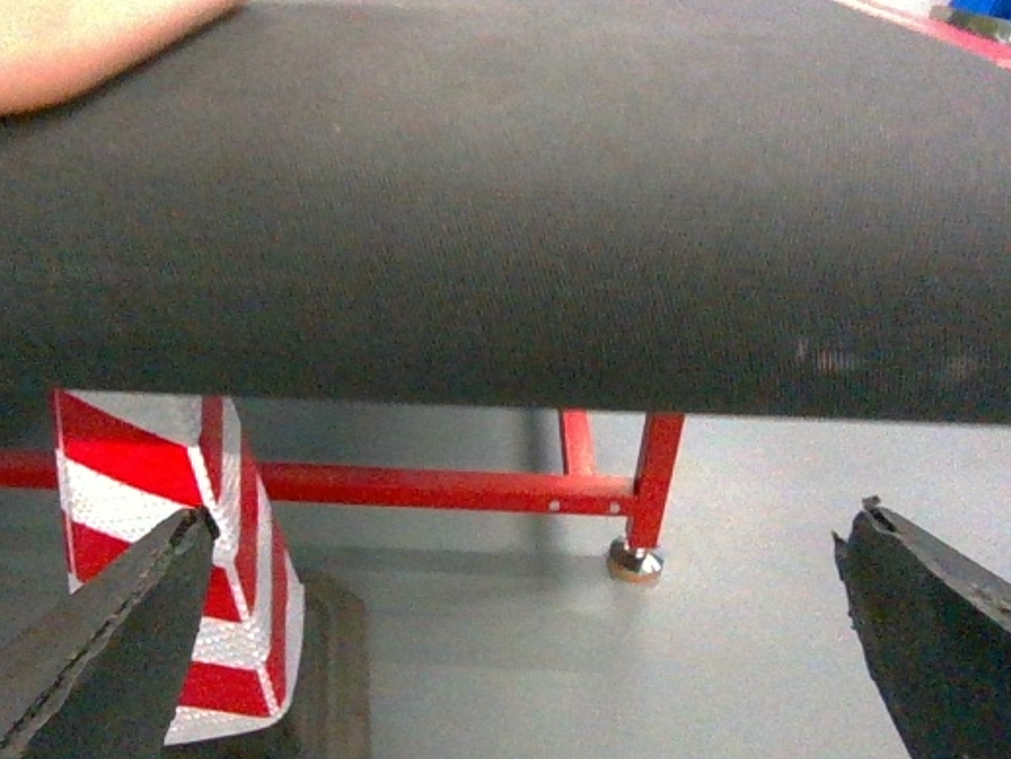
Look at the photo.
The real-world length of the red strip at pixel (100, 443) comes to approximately 12cm.
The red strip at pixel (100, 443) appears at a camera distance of 64cm.
